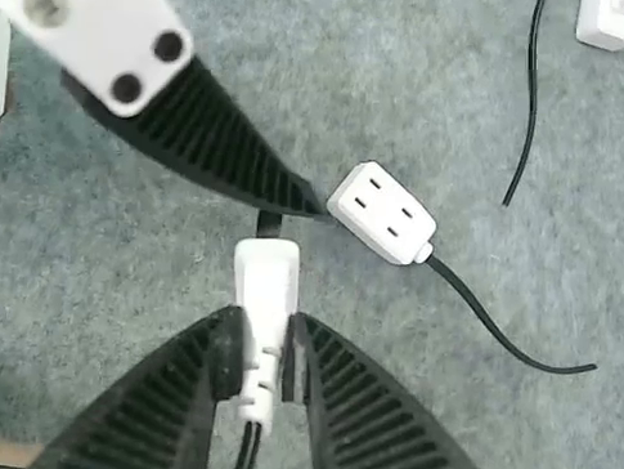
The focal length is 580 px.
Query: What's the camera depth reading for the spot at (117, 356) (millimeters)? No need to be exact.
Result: About 265 millimetres
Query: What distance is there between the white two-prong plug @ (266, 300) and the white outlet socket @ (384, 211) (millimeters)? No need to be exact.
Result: About 157 millimetres
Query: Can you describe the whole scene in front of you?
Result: My black ribbed gripper fingers are holding a white plug-like connector with a dark cord. Another dark ribbed finger with a white mount reaches in from the upper left, next to a white outlet block that has a black cable. The surface below is a mottled grey-green, and another dark cable and part of a white object are at the upper right.
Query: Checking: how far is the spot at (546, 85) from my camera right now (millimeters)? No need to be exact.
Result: About 329 millimetres
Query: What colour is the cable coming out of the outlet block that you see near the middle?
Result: Black.
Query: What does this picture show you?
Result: It shows black ribbed gripper fingers holding a white plug-like connector near a white outlet block on a mottled grey-green surface.
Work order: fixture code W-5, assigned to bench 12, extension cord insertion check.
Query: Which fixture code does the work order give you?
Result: The fixture code is W-5.
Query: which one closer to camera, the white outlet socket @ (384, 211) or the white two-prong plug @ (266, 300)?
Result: The white two-prong plug
